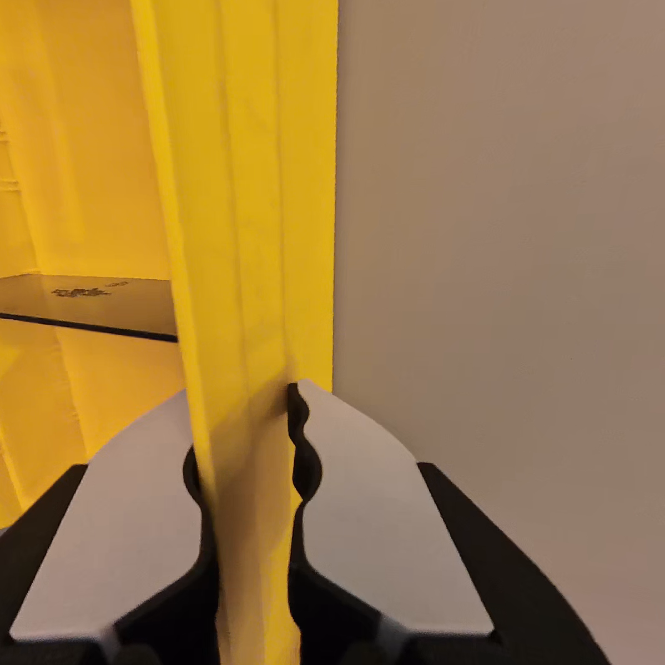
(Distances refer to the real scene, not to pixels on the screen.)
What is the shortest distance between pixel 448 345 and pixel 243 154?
9.7cm

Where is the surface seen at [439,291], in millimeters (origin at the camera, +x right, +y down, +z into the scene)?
(34, -11, 164)

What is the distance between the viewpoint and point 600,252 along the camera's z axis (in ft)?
0.473

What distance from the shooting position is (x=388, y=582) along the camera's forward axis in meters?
0.066

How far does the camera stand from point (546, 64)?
0.464 feet

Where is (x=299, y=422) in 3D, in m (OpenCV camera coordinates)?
(-0.009, 0.024, 0.112)

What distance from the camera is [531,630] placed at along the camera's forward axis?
63mm

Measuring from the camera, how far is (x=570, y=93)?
0.141m

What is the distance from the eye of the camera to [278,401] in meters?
0.130

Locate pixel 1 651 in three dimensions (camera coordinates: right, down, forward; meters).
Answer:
(-0.044, 0.043, 0.047)

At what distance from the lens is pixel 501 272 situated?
6.12 inches

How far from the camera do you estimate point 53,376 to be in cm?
23.3

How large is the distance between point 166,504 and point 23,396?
201 mm

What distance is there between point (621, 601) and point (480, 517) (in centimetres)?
12.3

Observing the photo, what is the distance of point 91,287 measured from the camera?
0.180m
